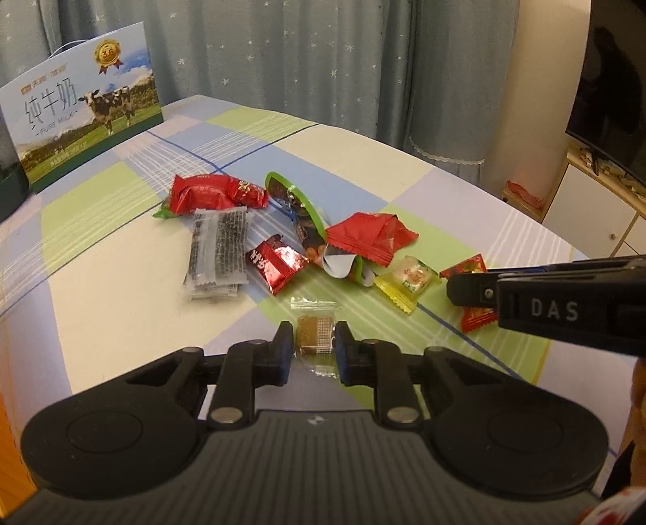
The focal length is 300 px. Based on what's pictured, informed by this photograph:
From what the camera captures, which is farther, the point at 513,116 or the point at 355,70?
the point at 513,116

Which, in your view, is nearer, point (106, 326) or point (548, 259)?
point (106, 326)

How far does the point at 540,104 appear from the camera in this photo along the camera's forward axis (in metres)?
0.958

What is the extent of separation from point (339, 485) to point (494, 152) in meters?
1.628

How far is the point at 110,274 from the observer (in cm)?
21.0

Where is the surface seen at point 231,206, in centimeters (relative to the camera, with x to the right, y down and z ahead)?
(-7.1, -4.2, 24.7)

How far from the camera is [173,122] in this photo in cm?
45.2

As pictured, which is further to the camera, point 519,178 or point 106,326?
point 519,178

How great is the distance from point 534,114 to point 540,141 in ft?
0.428

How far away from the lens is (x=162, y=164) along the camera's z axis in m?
0.336

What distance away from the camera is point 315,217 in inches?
8.03

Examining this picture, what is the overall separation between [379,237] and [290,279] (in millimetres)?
62

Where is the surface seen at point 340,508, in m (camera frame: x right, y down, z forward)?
(0.004, 0.041, 0.036)

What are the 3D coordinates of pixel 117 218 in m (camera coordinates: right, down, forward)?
(-0.206, -0.039, 0.264)

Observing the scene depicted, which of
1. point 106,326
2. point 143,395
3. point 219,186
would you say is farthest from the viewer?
point 219,186

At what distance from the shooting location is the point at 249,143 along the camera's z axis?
35.7 centimetres

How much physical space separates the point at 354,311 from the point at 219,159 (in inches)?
9.76

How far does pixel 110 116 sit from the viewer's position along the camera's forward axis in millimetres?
381

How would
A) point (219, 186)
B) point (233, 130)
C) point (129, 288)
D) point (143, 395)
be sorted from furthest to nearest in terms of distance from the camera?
point (233, 130), point (219, 186), point (129, 288), point (143, 395)

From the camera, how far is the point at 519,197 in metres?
1.180

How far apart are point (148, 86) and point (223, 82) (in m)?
0.342

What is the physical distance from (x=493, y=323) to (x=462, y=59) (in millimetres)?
1085

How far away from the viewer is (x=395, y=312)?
18.4 centimetres
